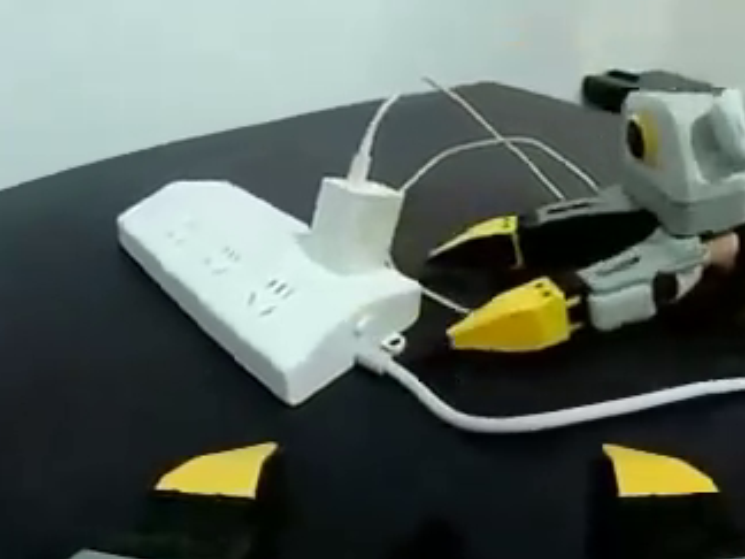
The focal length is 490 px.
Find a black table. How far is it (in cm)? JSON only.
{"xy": [28, 371], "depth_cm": 19.4}
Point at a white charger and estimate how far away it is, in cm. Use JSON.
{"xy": [355, 221], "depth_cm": 25.6}
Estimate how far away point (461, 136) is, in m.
0.629
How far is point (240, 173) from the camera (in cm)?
45.9
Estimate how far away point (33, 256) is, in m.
0.286
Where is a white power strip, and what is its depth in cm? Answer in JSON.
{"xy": [270, 286], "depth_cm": 24.5}
